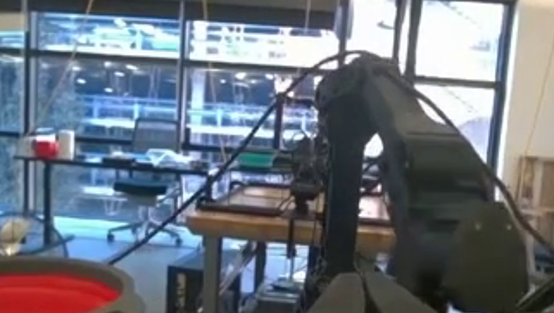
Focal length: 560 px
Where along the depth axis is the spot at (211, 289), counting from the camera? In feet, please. Somewhere near 6.6 ft.
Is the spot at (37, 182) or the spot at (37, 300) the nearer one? Pretty sure it's the spot at (37, 300).
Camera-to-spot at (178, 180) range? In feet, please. I'd say 13.0 ft.
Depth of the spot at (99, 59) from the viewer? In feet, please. Close to 15.3 ft.
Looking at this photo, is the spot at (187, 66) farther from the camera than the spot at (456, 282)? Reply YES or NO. YES.
